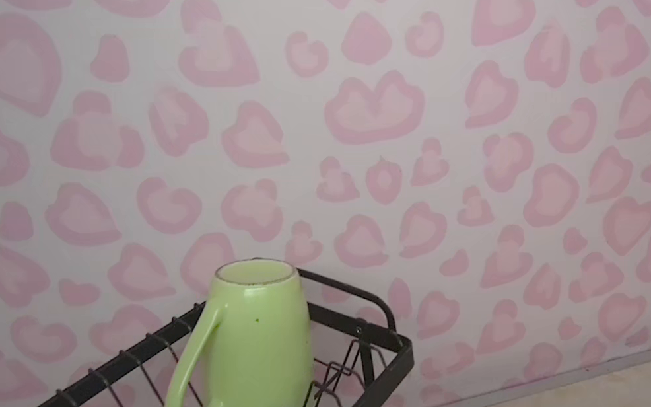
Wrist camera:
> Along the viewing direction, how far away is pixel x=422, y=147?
The distance from the camera to pixel x=422, y=147 is 47.1 centimetres.
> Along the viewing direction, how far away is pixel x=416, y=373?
The distance from the camera to pixel x=416, y=373 is 55.9 centimetres.
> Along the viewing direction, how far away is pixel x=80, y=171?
The distance from the camera to pixel x=80, y=171 is 46.0 centimetres.
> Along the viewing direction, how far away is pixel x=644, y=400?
The distance from the camera to pixel x=644, y=400 is 48.4 centimetres.
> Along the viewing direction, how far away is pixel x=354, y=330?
The distance from the camera to pixel x=354, y=330 is 35.2 centimetres.
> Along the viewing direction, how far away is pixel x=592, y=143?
The distance from the camera to pixel x=592, y=143 is 47.6 centimetres.
